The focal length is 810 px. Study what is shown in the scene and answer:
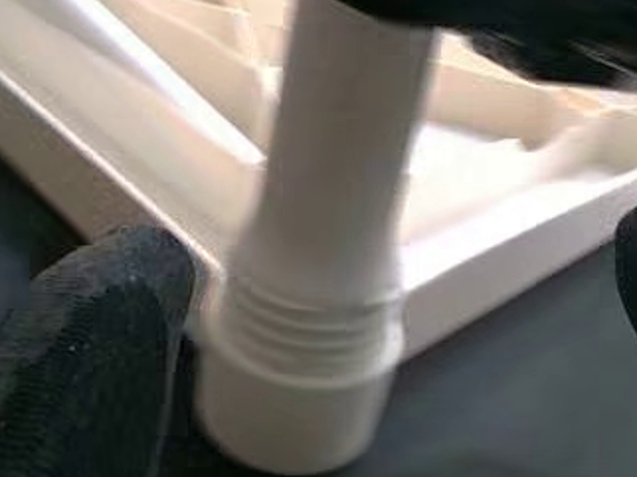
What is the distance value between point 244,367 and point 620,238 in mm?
129

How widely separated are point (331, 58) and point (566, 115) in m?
0.328

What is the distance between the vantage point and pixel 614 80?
7.83 inches

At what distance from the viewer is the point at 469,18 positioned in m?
0.157

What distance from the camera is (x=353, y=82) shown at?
180 millimetres

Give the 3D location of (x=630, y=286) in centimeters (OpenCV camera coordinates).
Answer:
(3.9, 0.6, 10.2)

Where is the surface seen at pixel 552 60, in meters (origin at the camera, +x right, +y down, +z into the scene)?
(0.056, -0.042, 0.187)

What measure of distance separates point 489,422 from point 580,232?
106mm

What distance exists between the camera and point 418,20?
156mm

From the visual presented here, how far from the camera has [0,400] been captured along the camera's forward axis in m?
0.065

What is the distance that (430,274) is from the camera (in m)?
0.260

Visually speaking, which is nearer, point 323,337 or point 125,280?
point 125,280

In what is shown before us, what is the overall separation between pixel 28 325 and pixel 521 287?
10.54 inches

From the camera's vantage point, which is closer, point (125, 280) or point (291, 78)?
point (125, 280)

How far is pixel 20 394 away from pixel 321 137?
12.9 cm

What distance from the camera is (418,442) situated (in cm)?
25.3

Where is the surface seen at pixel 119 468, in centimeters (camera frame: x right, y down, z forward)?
(-1.8, 2.1, 7.7)

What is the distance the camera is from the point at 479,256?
27.4 centimetres

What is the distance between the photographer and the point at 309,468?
0.746ft

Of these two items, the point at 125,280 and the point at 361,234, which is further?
the point at 361,234

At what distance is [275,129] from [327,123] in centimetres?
1.7
